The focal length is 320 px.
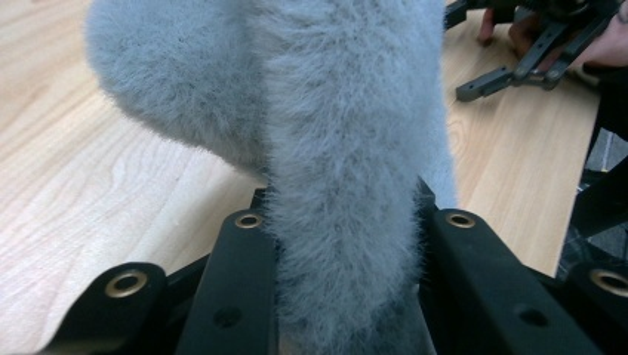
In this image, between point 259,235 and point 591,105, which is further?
point 591,105

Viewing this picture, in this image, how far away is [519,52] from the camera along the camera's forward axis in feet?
1.046

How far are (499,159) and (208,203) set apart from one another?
24.1cm

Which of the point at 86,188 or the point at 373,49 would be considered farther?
the point at 86,188

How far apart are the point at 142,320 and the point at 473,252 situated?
63mm

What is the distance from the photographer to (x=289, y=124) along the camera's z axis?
7.1 centimetres

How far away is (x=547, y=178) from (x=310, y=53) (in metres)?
0.298

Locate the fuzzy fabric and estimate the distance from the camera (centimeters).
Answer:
[348, 148], 7.0 centimeters

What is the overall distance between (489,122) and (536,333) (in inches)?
11.25

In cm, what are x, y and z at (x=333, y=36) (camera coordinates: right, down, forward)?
(0.4, -3.0, 6.8)

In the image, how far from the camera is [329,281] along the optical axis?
7.1 cm

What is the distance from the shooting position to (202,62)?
88 millimetres

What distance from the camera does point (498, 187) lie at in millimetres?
263

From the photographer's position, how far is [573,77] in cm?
35.7

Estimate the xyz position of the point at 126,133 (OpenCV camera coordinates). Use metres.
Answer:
(-0.120, -0.028, 0.204)

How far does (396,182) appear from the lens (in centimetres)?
7.4

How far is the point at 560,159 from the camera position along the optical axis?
0.296 meters

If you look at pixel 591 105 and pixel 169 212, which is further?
pixel 591 105
